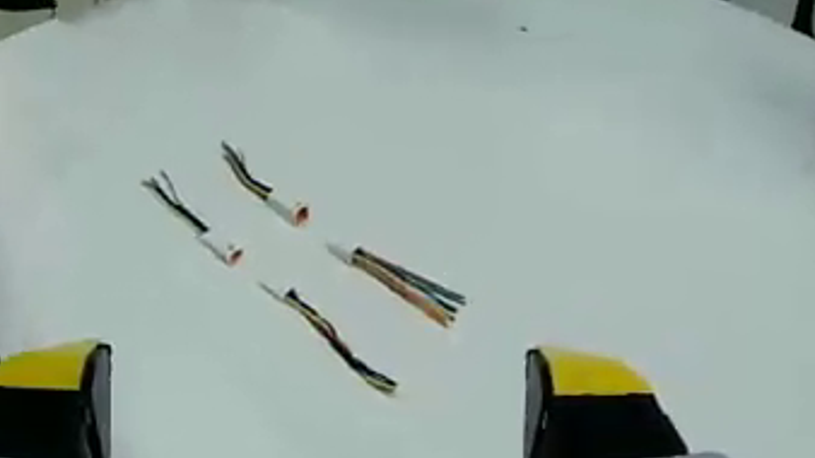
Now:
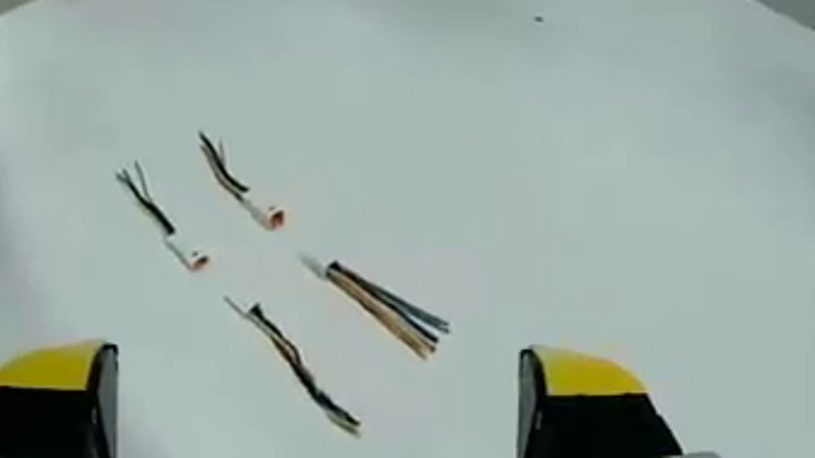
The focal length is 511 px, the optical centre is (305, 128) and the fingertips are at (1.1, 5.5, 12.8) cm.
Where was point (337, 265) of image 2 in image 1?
[361, 251]
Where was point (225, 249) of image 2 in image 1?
[256, 243]
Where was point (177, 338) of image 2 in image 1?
[214, 324]
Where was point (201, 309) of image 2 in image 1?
[237, 296]
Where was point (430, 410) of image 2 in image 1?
[454, 375]
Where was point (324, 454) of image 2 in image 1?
[359, 418]
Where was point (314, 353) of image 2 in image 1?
[348, 327]
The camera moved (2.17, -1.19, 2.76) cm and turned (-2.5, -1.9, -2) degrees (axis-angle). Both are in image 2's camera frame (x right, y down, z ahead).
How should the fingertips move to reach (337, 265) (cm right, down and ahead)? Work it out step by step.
Match in image 1: (361, 251)
Lens distortion: small
Corrected for the turn = (361, 251) rotated by (2.5, 1.9, 2) degrees = (374, 230)
Parallax in x = 374 − 337 = 37 px
Pixels from centre = 374 − 305 = 69 px
Depth = (focal length × move right − pixels from centre × move ahead) ÷ parallax = (511 × 2.17 − 69 × 2.76) ÷ 37 = (1108.87 − 190.44) ÷ 37 = 918.43 ÷ 37 = 24.8 cm
Right of the camera ≈ 1.6 cm
Down from the camera ≈ 6.9 cm
Offset = (right, down, depth) − fingertips = (1.6, 6.9, 24.8) − (1.1, 5.5, 12.8) = (0.5, 1.4, 12.0) cm
Between the fingers? no
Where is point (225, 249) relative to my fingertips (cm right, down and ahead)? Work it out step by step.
Match in image 1: (256, 243)
Lens distortion: small
Corrected for the turn = (256, 243) rotated by (2.5, 1.9, 2) degrees = (270, 218)
Parallax in x = 270 − 225 = 45 px
Pixels from centre = 270 − 305 = -35 px
Depth = (focal length × move right − pixels from centre × move ahead) ÷ parallax = (511 × 2.17 − (-35) × 2.76) ÷ 45 = (1108.87 − (-96.6)) ÷ 45 = 1205.47 ÷ 45 = 26.8 cm
Right of the camera ≈ -4.3 cm
Down from the camera ≈ 6.6 cm
Offset = (right, down, depth) − fingertips = (-4.3, 6.6, 26.8) − (1.1, 5.5, 12.8) = (-5.4, 1.1, 14.0) cm
Between the fingers? no
